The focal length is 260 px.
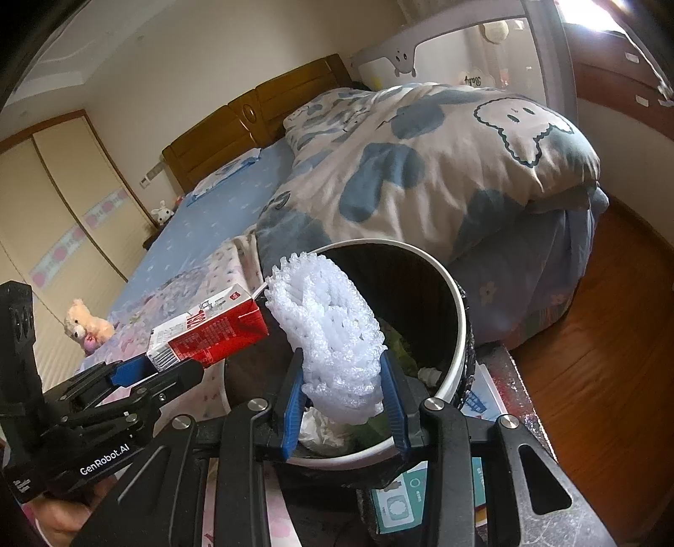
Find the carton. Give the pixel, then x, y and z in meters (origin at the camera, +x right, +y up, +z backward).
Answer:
(210, 333), at (-0.085, -0.029, -0.150)

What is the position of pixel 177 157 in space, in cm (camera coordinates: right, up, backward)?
(-151.4, 119.7, -179.4)

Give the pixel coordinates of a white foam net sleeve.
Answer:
[333,333]

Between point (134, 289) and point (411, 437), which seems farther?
point (134, 289)

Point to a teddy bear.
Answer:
(86, 325)

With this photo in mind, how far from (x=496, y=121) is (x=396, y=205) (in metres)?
0.20

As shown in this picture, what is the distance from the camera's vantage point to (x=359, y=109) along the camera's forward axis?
2.966 ft

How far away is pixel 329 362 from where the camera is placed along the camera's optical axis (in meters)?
0.10

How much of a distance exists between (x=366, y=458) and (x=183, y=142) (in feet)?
8.44

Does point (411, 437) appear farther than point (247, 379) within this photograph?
No

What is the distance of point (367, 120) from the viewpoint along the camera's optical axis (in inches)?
21.31

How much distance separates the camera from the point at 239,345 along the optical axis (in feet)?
0.53

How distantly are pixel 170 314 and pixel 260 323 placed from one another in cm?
31.5

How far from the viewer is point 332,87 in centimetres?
168.1

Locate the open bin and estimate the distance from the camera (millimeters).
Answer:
(457, 357), 134 millimeters

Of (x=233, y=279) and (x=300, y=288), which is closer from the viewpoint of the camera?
(x=300, y=288)

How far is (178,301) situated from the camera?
38.3 centimetres

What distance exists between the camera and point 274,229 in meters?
0.36

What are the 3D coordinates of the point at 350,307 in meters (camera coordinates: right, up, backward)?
(0.003, -0.009, -0.126)

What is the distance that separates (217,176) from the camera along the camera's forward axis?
1758 mm

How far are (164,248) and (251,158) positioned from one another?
3.139 ft
